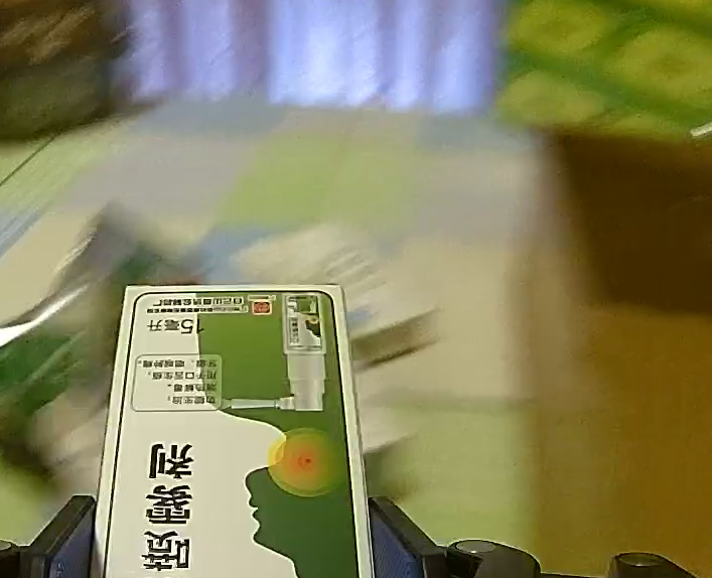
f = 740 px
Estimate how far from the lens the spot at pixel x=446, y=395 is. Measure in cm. About 42.2 cm.
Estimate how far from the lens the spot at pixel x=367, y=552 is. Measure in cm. About 12.8 cm.
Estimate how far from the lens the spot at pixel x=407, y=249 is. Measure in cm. About 55.0 cm.
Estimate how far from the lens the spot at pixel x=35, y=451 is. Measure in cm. About 35.1 cm.
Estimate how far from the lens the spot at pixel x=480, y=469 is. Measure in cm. About 37.5 cm.
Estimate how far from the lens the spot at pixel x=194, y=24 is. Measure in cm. About 155.8 cm.
